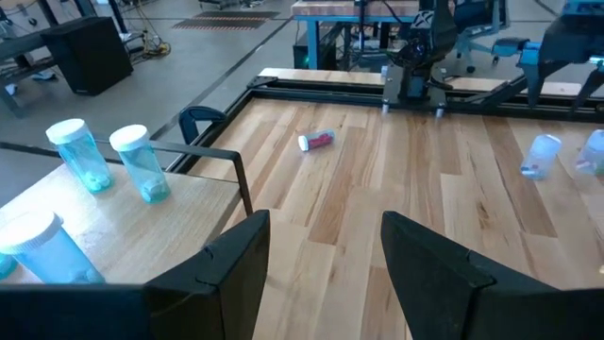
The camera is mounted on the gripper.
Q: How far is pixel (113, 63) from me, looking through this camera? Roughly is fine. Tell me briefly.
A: The estimated depth of pixel (113, 63) from the camera is 293 cm.
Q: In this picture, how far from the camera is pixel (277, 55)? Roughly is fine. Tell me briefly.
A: From the viewpoint of this photo, pixel (277, 55) is 324 cm away.
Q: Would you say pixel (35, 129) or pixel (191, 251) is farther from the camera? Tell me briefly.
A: Of pixel (35, 129) and pixel (191, 251), the more remote from the camera is pixel (35, 129).
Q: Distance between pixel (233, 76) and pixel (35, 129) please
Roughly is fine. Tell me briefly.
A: The distance from pixel (233, 76) to pixel (35, 129) is 165 cm.
